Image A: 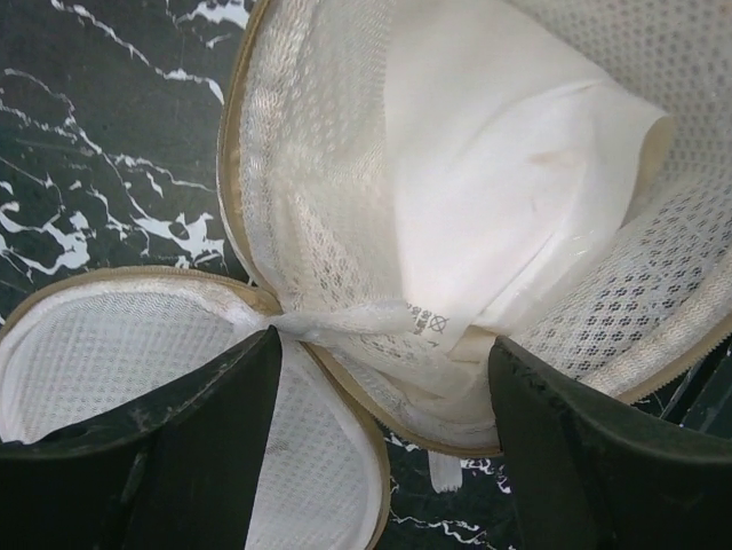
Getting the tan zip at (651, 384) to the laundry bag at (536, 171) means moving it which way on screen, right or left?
Left
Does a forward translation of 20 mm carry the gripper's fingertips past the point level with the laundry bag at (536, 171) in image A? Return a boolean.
False
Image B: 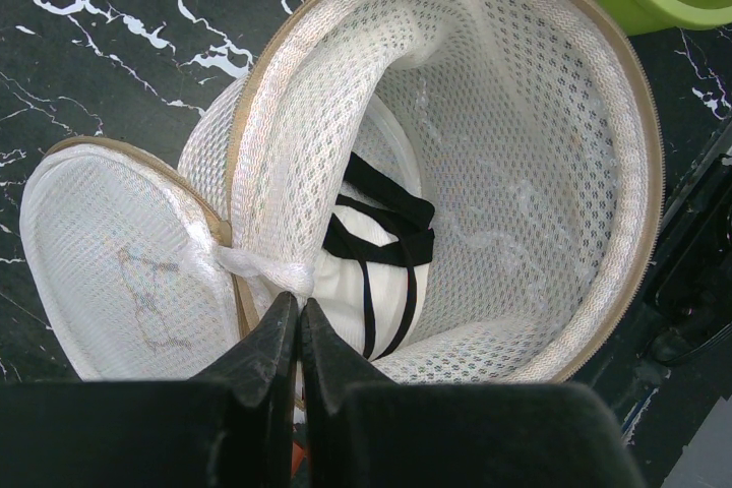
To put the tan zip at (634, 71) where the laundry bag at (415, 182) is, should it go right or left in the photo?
Left
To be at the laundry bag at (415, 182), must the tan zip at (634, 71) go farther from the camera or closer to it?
Farther
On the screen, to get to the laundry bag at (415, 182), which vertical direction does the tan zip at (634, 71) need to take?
Down
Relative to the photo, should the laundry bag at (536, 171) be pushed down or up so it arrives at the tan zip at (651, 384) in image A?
Down
